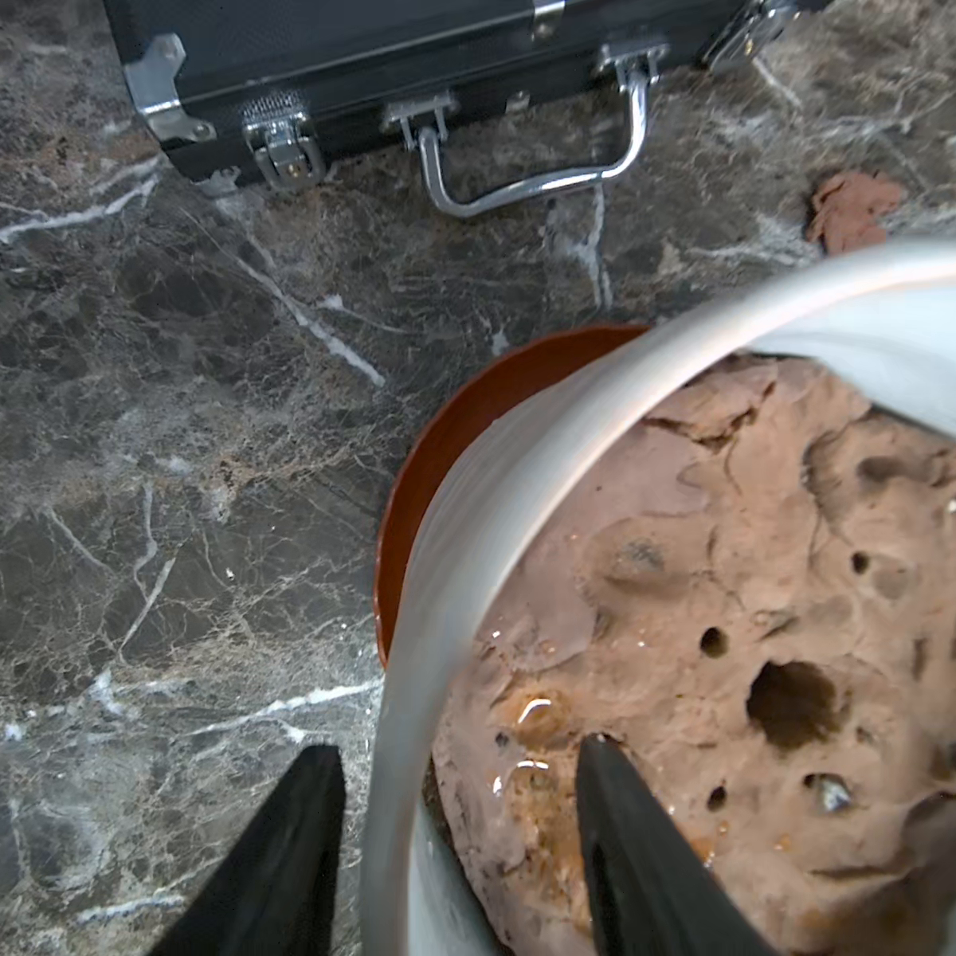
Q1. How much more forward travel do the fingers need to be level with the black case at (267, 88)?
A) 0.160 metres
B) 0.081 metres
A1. A

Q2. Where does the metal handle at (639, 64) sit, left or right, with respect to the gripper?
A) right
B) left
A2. A

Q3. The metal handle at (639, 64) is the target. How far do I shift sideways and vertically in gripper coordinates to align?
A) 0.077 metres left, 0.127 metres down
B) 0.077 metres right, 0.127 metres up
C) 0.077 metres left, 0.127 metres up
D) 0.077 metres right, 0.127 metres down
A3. B

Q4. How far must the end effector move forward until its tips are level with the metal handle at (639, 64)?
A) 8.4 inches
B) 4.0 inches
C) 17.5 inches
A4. A

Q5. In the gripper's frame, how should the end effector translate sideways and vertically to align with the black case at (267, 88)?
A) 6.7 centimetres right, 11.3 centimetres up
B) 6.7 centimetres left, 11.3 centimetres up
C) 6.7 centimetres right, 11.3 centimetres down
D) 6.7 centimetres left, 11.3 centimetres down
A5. B

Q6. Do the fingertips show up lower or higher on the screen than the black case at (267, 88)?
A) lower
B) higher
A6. A

